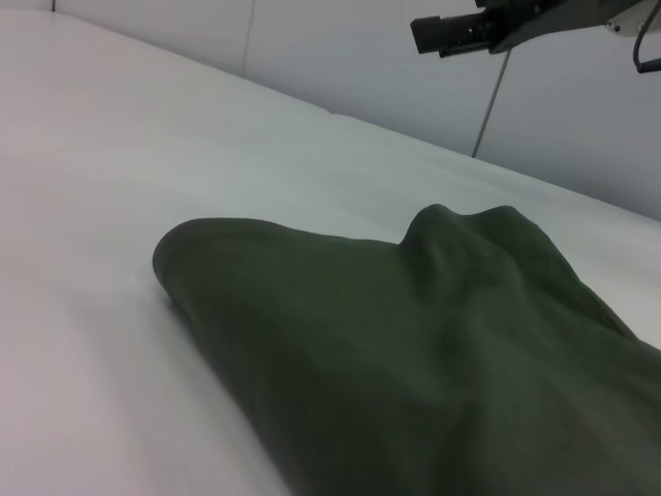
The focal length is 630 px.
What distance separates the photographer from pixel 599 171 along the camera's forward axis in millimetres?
786

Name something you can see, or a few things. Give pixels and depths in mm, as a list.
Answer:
- cloth [434,362]: 302 mm

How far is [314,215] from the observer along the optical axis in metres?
0.488

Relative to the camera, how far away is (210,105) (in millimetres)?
734

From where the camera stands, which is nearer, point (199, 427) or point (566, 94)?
point (199, 427)

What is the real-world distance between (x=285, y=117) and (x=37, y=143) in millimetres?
330

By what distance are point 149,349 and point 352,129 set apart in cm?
55.3

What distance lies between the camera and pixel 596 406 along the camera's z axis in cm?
31.0

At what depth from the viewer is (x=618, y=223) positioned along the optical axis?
0.661 m

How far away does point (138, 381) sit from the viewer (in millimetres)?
266

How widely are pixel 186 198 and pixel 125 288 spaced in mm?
144

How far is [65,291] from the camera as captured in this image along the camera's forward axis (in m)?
0.317

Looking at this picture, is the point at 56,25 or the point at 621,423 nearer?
the point at 621,423

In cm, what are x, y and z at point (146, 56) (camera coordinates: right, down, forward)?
(-25.6, -28.3, 91.5)

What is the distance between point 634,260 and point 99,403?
0.483m

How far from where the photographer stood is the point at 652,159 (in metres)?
0.757

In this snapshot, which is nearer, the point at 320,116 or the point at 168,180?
the point at 168,180

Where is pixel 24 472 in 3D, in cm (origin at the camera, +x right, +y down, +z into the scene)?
(-10.0, 7.3, 21.1)
